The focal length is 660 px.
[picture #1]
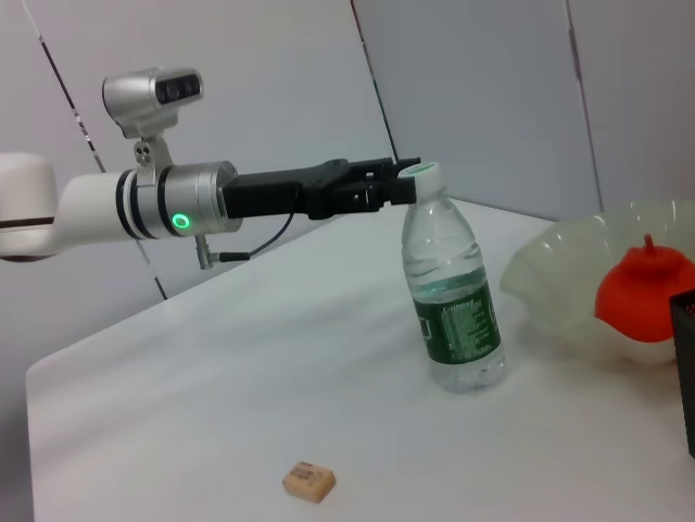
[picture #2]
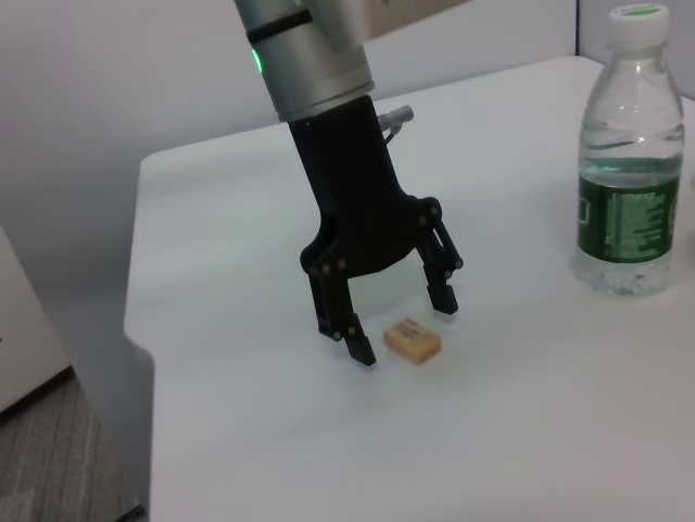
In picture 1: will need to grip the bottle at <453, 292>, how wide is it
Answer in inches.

2.3 inches

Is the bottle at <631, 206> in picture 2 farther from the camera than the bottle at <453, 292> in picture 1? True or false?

False

